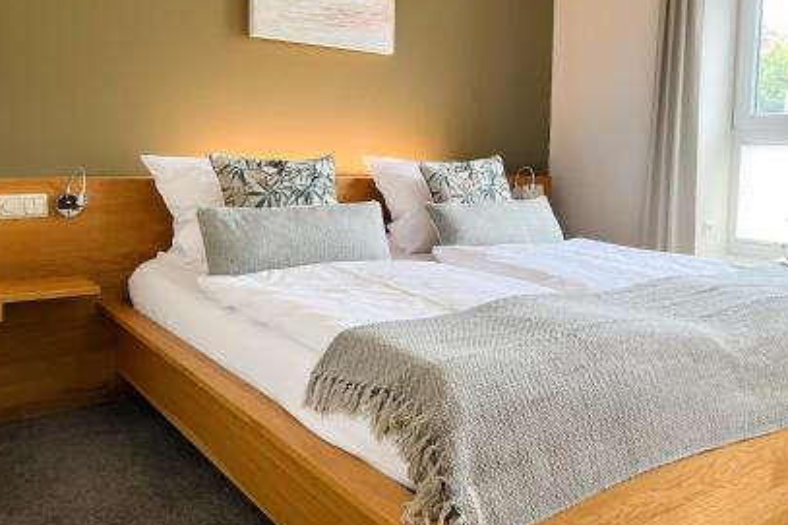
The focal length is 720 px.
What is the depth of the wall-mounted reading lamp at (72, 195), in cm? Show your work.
Edges: (86, 171), (58, 213)
Actual span ≈ 18.1 cm
Span in pixels = √((86 - 58)² + (213 - 171)²) = 50 px
Distance from the camera = focal length × actual span / span in pixels = 720 × 18.1 / 50 = 260.6 cm
